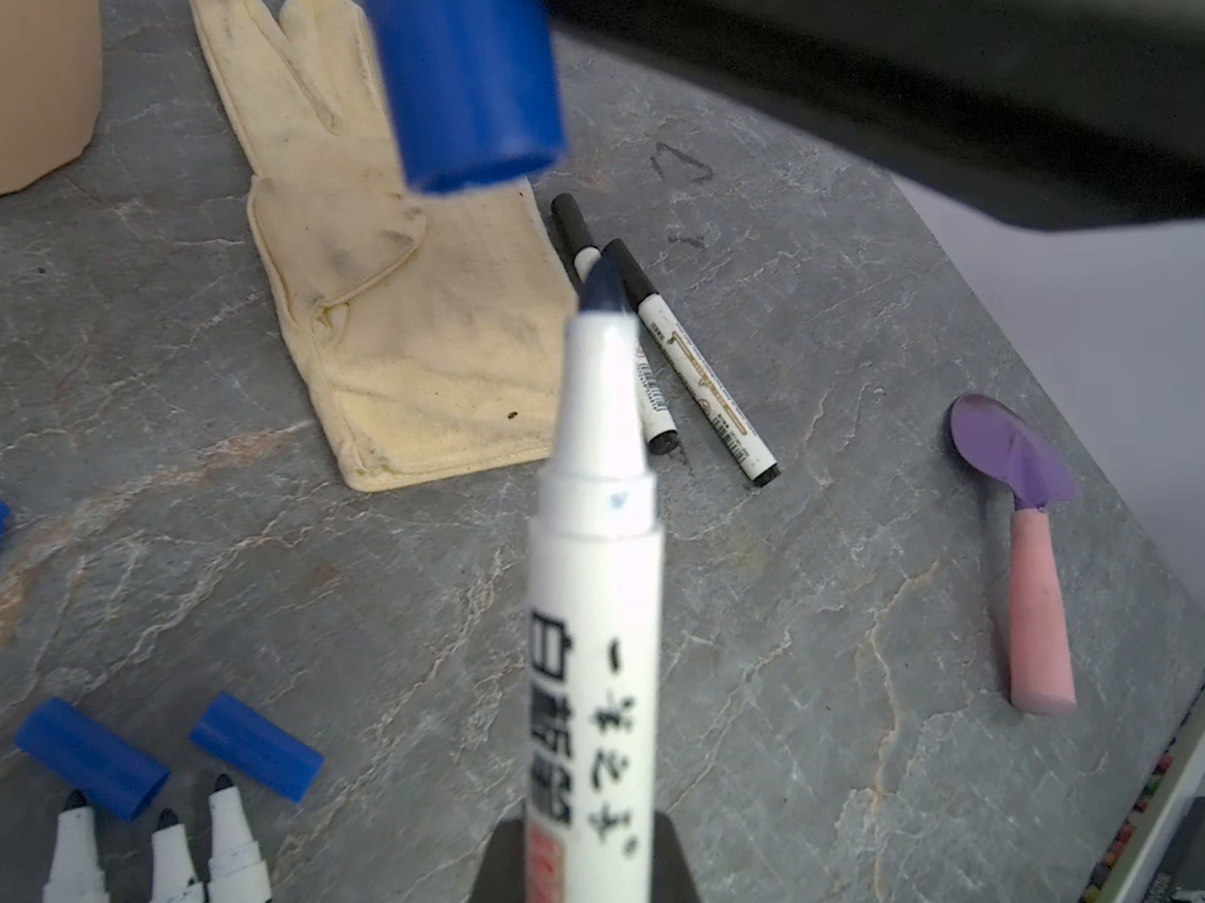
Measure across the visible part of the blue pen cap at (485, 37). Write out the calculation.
Physical size ≈ 1.2 cm
Edge pixels: (379, 62), (547, 23)
Size in pixels = √((547 − 379)² + (62 − 23)²) = 172 px
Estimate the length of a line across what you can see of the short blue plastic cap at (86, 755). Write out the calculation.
Physical size ≈ 3.5 cm
Edge pixels: (28, 718), (152, 798)
Size in pixels = √((152 − 28)² + (798 − 718)²) = 148 px
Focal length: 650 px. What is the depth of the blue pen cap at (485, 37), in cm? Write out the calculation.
Depth = focal length × physical size / size in pixels = 650 × 1.2 / 172 = 4.5 cm
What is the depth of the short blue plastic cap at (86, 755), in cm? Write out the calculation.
Depth = focal length × physical size / size in pixels = 650 × 3.5 / 148 = 15.4 cm
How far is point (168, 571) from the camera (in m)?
0.196
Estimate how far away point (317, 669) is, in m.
0.201
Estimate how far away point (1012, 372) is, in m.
0.472
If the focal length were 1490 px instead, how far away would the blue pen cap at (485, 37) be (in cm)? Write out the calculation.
Depth = focal length × physical size / size in pixels = 1490 × 1.2 / 172 = 10.4 cm
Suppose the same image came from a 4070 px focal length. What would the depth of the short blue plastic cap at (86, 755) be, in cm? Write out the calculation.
Depth = focal length × physical size / size in pixels = 4070 × 3.5 / 148 = 96.2 cm
